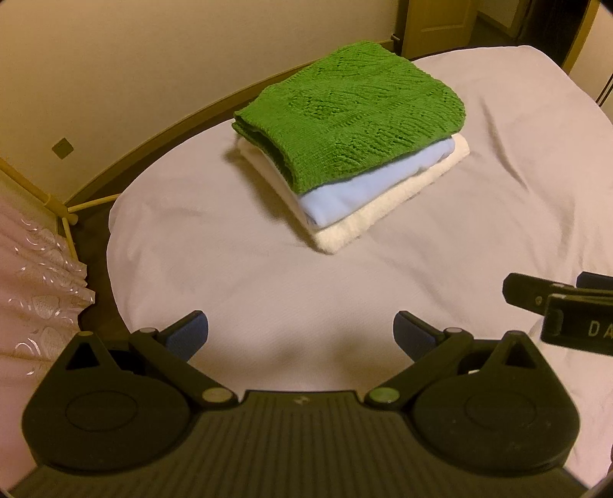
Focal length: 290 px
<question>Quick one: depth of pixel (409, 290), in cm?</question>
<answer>34.9 centimetres or so.</answer>
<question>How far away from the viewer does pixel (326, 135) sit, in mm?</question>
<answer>288 millimetres.</answer>
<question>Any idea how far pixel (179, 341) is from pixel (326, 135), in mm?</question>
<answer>Approximately 250 millimetres.</answer>
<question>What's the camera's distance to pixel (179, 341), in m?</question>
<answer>I'd estimate 0.109 metres.</answer>
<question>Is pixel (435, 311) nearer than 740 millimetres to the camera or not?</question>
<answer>yes</answer>
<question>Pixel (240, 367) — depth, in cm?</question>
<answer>Close to 31.1 centimetres.</answer>
